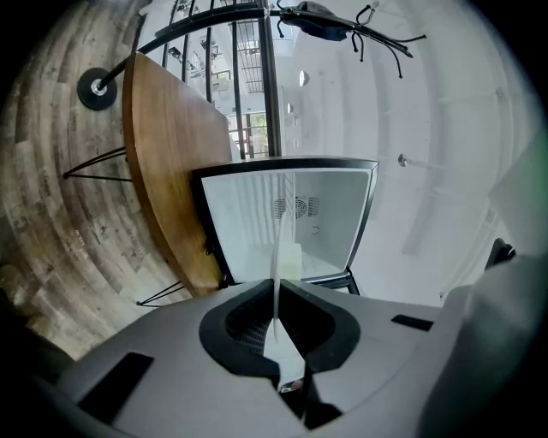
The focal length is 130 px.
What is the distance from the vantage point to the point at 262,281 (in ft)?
0.32

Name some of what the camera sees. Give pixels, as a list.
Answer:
- wall (428, 171)

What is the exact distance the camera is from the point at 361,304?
5.5 centimetres

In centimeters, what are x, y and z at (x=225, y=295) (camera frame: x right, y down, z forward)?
(-3.1, 5.0, 7.3)

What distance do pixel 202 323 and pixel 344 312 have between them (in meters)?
0.07

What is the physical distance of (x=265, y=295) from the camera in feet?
0.29

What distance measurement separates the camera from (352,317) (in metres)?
0.05

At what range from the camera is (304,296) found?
0.239 feet

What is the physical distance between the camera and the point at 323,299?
0.220ft

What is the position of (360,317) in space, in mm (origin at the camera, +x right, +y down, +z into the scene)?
(42, 49, 47)

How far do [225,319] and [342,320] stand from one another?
2.26 inches

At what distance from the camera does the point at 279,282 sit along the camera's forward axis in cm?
9.4

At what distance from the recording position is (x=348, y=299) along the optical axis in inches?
2.44
